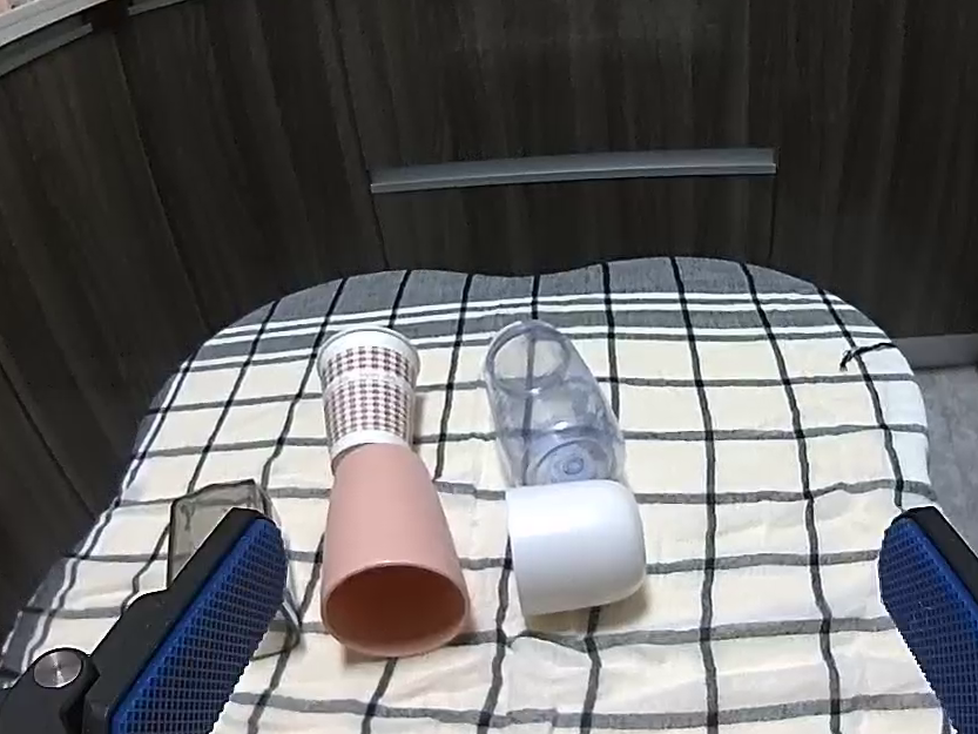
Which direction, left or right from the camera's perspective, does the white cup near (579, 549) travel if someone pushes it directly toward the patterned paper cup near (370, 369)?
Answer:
left
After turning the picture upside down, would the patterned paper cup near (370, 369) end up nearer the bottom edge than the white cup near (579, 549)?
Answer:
yes
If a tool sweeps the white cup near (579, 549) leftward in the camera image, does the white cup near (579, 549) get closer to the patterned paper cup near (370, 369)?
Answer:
yes
